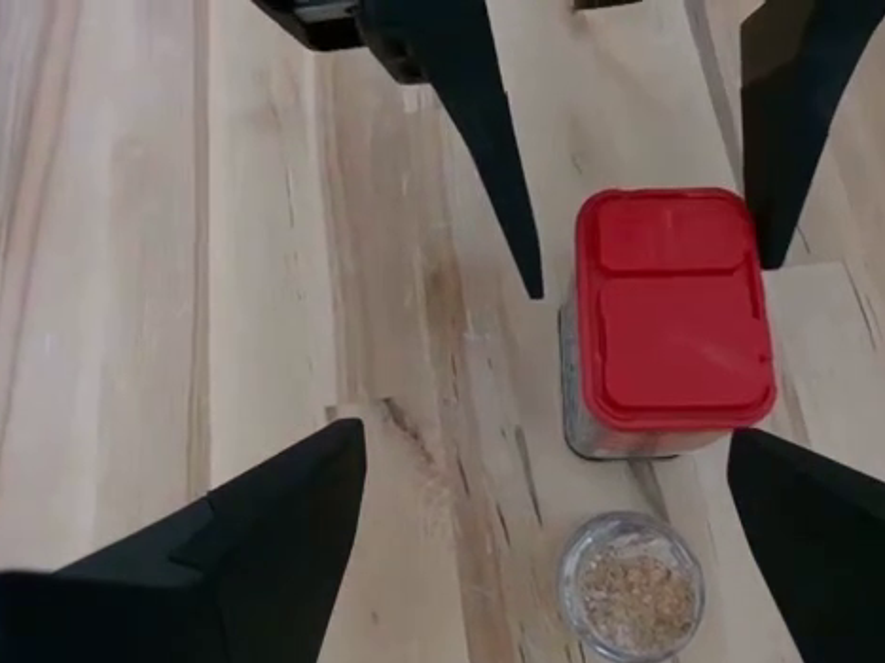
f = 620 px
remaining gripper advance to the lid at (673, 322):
5 centimeters
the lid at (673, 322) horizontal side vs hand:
right
